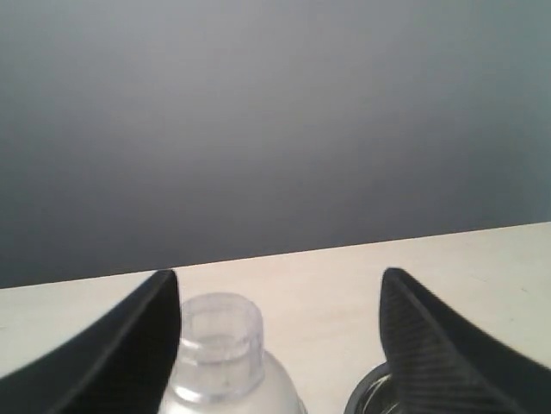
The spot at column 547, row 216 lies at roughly 128 cm from the camera.
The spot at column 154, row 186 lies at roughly 90 cm from the camera.
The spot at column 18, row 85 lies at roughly 77 cm from the camera.
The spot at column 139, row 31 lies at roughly 79 cm from the camera.
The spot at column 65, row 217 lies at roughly 88 cm from the camera.
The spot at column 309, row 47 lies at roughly 89 cm from the camera.
